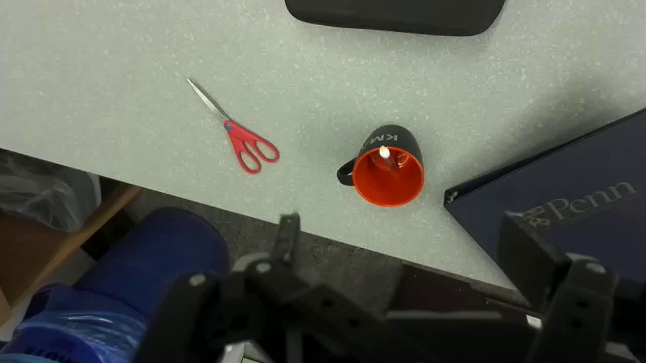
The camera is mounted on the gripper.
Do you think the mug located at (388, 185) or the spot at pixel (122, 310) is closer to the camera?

the mug located at (388, 185)

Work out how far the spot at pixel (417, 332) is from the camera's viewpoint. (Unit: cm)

9.1cm

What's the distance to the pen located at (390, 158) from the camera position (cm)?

47.2cm

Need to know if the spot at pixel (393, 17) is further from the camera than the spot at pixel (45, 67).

no

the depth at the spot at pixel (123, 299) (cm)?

133.7cm

